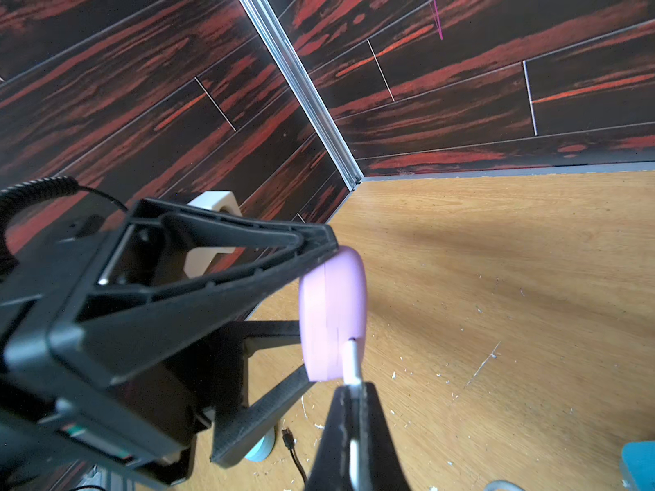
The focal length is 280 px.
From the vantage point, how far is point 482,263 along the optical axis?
1.184ft

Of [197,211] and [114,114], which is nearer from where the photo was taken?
[197,211]

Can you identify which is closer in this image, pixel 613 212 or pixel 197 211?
pixel 197 211

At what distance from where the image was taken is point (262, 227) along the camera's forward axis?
115mm

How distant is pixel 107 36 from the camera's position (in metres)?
0.46

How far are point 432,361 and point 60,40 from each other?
67.3 cm

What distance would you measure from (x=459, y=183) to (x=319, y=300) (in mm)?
483

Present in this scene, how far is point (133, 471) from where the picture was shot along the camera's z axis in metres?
0.11

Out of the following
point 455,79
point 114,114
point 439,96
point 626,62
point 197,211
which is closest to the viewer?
point 197,211

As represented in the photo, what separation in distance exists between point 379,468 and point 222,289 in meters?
0.06

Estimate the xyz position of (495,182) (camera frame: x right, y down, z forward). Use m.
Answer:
(0.285, -0.099, 0.443)

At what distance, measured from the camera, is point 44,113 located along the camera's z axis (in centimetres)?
43.9

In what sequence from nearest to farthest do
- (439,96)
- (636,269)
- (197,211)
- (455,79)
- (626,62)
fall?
1. (197,211)
2. (636,269)
3. (626,62)
4. (455,79)
5. (439,96)

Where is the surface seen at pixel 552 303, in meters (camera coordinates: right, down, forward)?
(0.243, 0.059, 0.280)

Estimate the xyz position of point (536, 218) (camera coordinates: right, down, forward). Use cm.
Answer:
(28.7, -3.4, 35.8)

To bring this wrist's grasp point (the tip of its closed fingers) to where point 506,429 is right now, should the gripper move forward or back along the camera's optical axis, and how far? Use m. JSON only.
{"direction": "forward", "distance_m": 0.141}

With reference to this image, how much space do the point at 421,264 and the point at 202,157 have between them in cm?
46.8

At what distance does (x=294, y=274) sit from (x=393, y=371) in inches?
11.40

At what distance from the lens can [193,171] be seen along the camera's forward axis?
22.31 inches

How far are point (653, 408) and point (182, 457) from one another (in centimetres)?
32.1

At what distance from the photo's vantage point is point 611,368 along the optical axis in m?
0.22

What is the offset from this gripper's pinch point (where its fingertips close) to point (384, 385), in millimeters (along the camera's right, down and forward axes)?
(63, 108, 233)

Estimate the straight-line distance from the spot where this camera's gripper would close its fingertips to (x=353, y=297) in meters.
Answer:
0.03

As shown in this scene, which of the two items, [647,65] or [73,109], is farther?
[73,109]

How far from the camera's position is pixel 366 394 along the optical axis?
82mm

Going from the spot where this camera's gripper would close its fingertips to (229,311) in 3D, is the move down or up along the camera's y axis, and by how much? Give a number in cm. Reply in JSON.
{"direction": "up", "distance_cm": 3.1}

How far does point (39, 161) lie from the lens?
1.460ft
